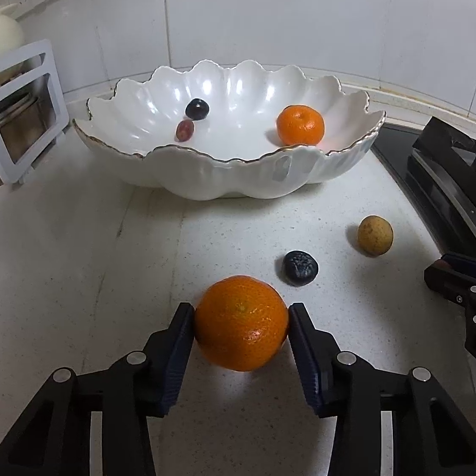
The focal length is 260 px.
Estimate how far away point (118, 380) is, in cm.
6.5
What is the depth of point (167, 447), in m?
0.093
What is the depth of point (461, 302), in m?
0.112
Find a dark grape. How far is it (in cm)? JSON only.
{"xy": [197, 108], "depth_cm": 28.3}
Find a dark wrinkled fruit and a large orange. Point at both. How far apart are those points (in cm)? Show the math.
Dark wrinkled fruit: pixel (300, 267), depth ~ 14.8 cm
Large orange: pixel (242, 321), depth ~ 10.2 cm
Offset across the image ~ 3.8 cm
Depth offset = 14.8 - 10.2 = 4.6 cm
Distance = sqrt(offset across the image**2 + depth offset**2) = sqrt(3.8**2 + 4.6**2) = 6.0 cm
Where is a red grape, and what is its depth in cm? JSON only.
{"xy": [185, 129], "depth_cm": 25.0}
